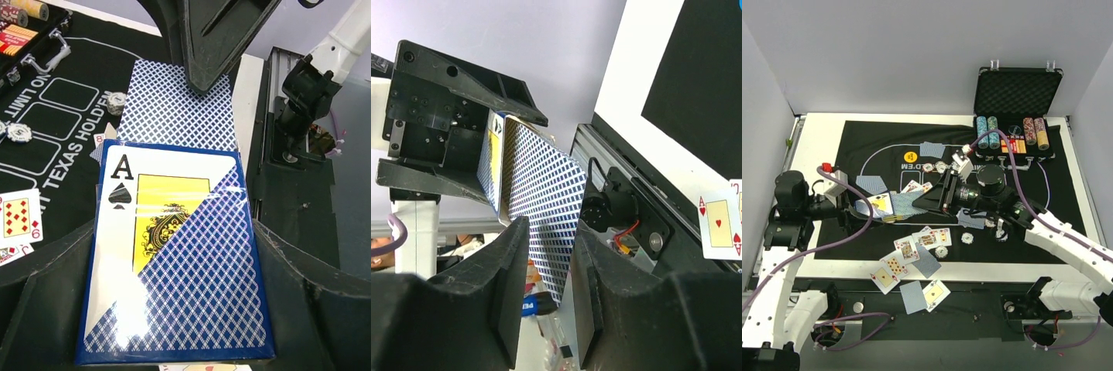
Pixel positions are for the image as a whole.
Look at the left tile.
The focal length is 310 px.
**Question:** How far must I push the gripper forward so the fingertips line up with the playing card @ (175, 107)? [centimeters] Say it as you would aloud.
**Answer:** Six centimetres

**Question:** Please estimate the fingertips' distance from the blue card deck box @ (175, 255). [centimeters] Say it as you would aloud.
**Answer:** Five centimetres

